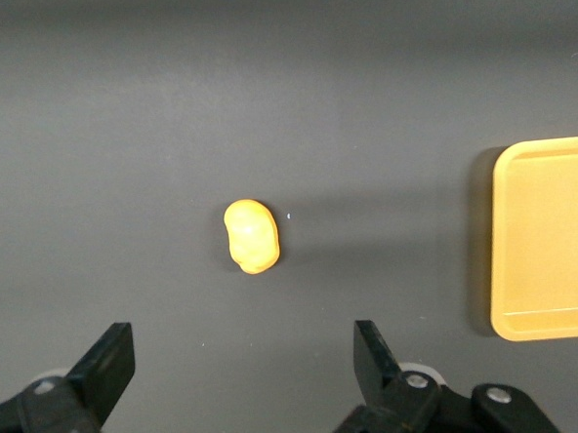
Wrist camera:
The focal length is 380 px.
The yellow potato: nearer than 200 mm to the end effector's fingertips? Answer yes or no. no
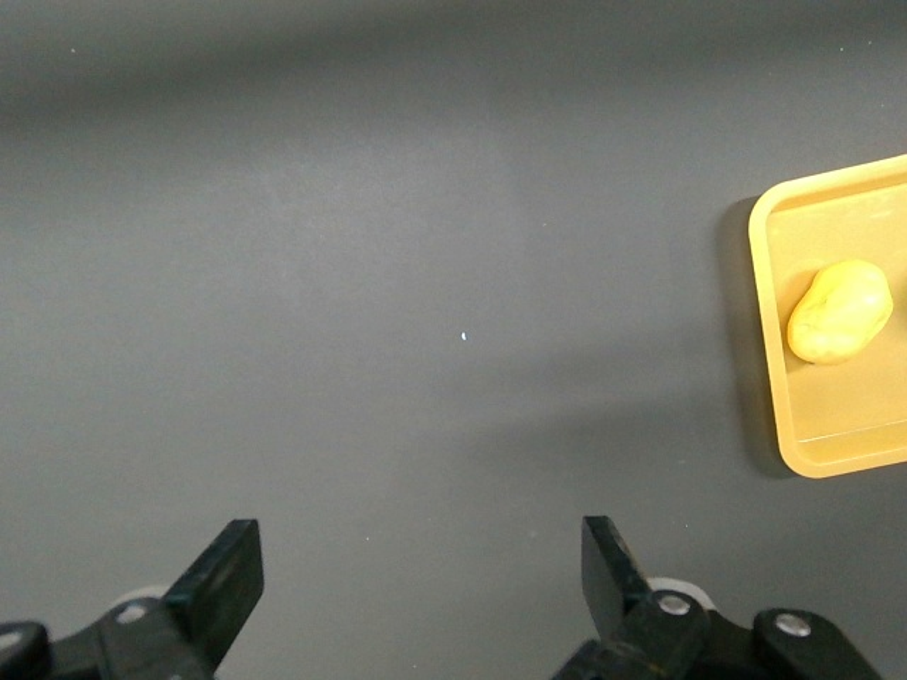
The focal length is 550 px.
The yellow potato: nearer than 1100 mm to the end effector's fingertips? Answer yes or no. yes
